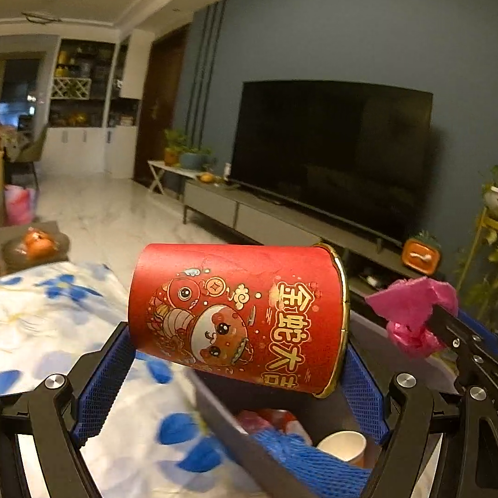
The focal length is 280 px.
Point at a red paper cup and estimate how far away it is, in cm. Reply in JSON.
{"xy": [239, 316], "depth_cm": 8.9}
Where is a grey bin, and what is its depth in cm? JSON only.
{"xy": [271, 470], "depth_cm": 15.1}
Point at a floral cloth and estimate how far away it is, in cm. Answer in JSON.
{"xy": [3, 341], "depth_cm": 20.2}
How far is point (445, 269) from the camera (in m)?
1.20
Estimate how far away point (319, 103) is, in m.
1.51
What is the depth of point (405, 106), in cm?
110.9
